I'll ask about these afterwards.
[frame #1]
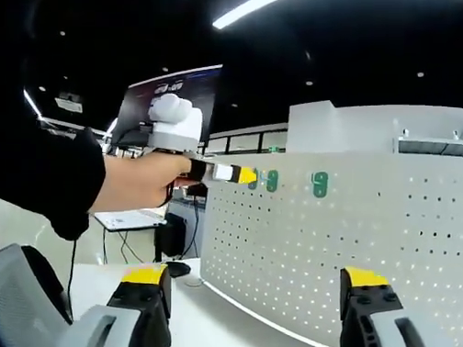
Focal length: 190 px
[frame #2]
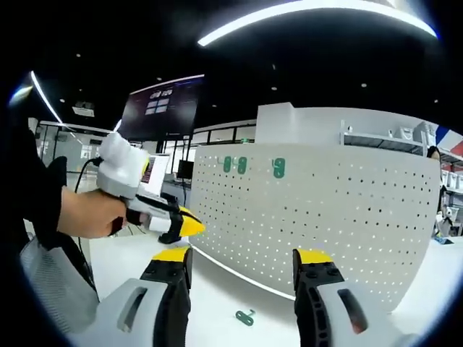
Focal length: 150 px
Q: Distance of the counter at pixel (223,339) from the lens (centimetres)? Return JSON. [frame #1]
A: {"estimate_cm": 26.7}
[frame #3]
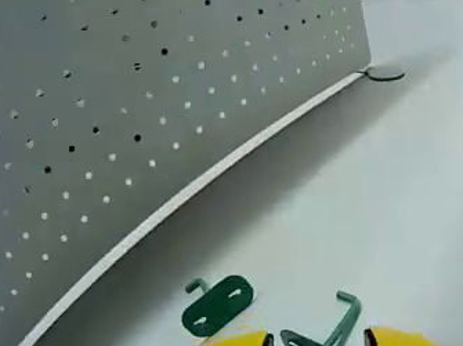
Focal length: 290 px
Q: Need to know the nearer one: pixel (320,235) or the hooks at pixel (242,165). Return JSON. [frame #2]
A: {"estimate": "pixel (320,235)"}
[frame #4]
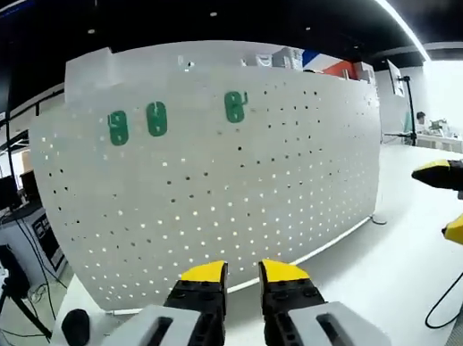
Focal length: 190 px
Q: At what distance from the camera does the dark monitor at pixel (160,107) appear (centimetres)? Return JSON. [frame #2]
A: {"estimate_cm": 66.0}
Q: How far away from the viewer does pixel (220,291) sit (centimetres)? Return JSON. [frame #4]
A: {"estimate_cm": 7.4}
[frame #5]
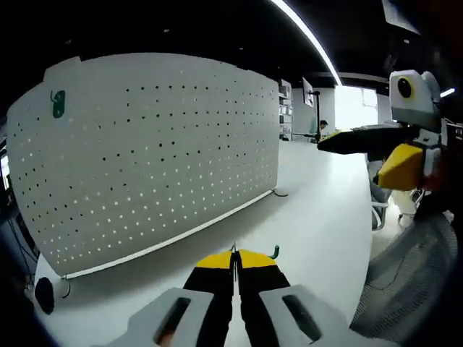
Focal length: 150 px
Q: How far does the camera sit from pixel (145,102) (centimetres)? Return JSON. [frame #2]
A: {"estimate_cm": 68.6}
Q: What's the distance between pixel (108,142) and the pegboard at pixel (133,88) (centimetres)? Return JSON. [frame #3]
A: {"estimate_cm": 4.5}
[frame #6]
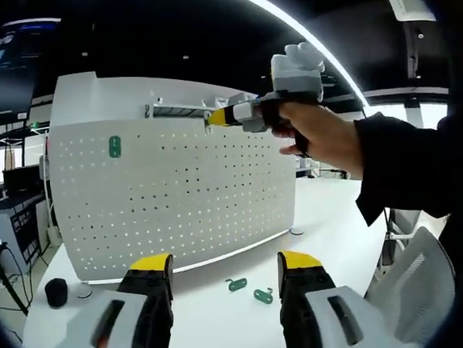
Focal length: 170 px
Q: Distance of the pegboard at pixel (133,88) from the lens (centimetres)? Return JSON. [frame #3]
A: {"estimate_cm": 21.9}
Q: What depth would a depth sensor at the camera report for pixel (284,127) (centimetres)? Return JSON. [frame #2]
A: {"estimate_cm": 285.1}
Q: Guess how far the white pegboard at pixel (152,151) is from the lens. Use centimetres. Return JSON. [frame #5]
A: {"estimate_cm": 23.1}
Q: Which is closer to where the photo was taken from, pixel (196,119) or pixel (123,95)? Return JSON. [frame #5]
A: {"estimate": "pixel (123,95)"}
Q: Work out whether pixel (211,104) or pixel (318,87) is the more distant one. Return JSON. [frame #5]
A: {"estimate": "pixel (318,87)"}
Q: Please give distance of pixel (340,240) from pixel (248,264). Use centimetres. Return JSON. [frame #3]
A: {"estimate_cm": 6.1}
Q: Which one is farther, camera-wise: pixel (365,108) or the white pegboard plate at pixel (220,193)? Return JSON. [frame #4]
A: {"estimate": "pixel (365,108)"}
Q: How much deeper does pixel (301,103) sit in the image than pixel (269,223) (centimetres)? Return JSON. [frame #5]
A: {"estimate_cm": 412.7}
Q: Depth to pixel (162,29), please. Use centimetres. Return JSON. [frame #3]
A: {"estimate_cm": 21.5}
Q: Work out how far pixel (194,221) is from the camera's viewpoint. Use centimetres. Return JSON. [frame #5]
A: {"estimate_cm": 32.8}
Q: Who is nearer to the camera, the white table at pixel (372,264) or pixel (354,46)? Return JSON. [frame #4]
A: {"estimate": "white table at pixel (372,264)"}
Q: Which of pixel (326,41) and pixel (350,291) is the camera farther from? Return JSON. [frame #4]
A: {"estimate": "pixel (326,41)"}
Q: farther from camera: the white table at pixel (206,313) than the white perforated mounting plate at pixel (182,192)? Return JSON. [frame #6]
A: {"estimate": false}
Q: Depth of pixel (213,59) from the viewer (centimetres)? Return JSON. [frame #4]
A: {"estimate_cm": 255.8}
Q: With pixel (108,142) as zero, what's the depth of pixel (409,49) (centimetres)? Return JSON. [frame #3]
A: {"estimate_cm": 17.8}
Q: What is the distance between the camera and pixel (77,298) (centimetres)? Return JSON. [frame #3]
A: {"estimate_cm": 22.7}
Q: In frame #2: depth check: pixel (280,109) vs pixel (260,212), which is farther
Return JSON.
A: {"estimate": "pixel (280,109)"}
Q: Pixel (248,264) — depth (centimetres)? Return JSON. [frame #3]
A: {"estimate_cm": 18.2}
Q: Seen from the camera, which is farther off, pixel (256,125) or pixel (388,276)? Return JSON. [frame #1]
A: {"estimate": "pixel (256,125)"}
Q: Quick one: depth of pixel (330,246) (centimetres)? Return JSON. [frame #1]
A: {"estimate_cm": 27.1}
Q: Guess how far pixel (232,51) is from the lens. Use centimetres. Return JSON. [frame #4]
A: {"estimate_cm": 262.5}
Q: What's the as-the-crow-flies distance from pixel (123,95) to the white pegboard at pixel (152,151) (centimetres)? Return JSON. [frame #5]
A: {"estimate_cm": 11.3}
